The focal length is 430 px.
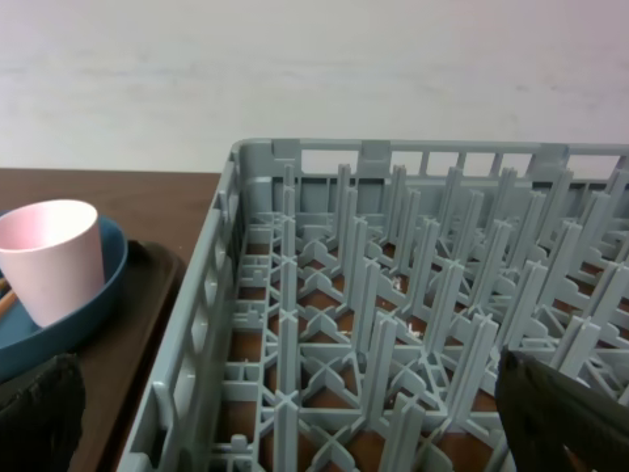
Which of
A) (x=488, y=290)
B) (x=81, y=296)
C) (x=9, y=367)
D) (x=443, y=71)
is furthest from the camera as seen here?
(x=443, y=71)

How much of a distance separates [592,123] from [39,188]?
73.5 cm

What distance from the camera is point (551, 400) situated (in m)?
0.080

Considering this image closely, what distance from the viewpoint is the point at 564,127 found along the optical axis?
1.909ft

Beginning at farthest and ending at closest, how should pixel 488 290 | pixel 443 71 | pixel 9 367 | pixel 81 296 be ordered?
pixel 443 71
pixel 488 290
pixel 81 296
pixel 9 367

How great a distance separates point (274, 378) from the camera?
291 millimetres

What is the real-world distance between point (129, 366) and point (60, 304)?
0.069m

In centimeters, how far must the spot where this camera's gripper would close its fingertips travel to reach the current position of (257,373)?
20.6

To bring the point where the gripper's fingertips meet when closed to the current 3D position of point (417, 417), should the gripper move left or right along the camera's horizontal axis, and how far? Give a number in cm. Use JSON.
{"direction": "right", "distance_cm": 6.4}

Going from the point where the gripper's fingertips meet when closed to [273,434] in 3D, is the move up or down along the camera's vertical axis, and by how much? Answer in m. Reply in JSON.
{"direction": "down", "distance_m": 0.084}

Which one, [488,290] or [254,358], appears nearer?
[254,358]

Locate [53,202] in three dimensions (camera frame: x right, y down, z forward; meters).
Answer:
(-0.207, -0.026, 0.319)

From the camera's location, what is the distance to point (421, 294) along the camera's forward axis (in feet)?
1.156

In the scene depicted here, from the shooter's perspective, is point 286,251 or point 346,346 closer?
point 346,346

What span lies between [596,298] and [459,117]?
1.089ft

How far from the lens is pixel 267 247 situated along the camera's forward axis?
16.86 inches

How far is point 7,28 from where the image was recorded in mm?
501

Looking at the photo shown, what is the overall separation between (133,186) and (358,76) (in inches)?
12.96

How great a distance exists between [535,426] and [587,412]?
16 millimetres

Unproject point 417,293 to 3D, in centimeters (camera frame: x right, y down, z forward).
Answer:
(8.3, 4.6, 35.3)

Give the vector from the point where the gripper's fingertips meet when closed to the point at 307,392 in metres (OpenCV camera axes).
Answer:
(0.003, 0.067, 0.181)

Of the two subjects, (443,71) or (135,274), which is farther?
(443,71)

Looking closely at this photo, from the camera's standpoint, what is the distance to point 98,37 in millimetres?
510

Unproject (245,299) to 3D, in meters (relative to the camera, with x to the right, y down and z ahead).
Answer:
(-0.059, 0.055, 0.362)

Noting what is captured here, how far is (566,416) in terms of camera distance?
0.249 ft

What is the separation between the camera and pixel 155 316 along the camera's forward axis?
0.332 m

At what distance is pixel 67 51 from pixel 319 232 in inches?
15.85
